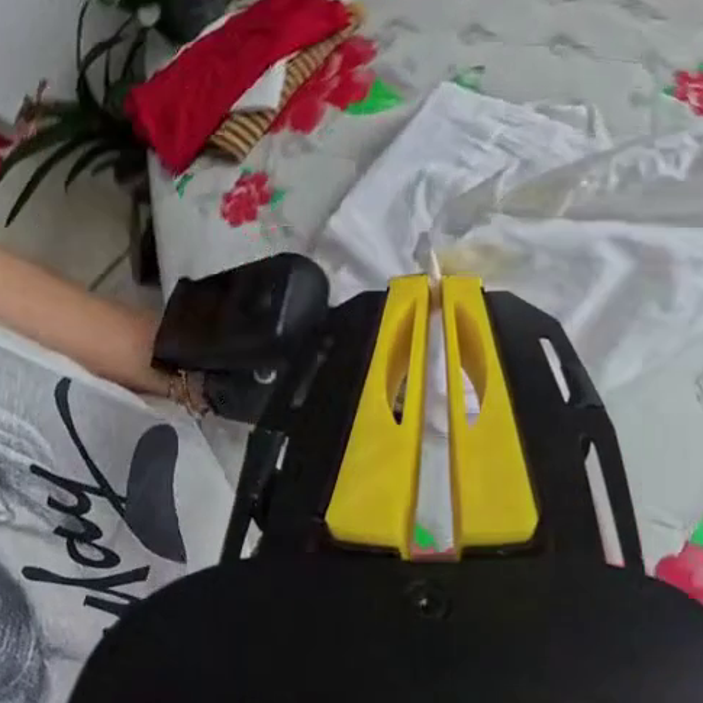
Tell me the distance from the viewpoint to the point at (226, 47).
a) 52.3 cm
b) 30.5 cm
a) 52.3 cm

closer one? the point at (263, 244) / the point at (664, 457)
a) the point at (664, 457)
b) the point at (263, 244)
a) the point at (664, 457)

need distance the point at (639, 50) to the point at (529, 9)
a) 10.1 cm
b) 18.2 cm
b) 18.2 cm

Not the pixel distance, the real one: how far is the point at (664, 457) from the point at (263, 244)?
a) 26.0 cm
b) 99.9 cm
c) 51.0 cm
d) 13.3 cm
c) 51.0 cm

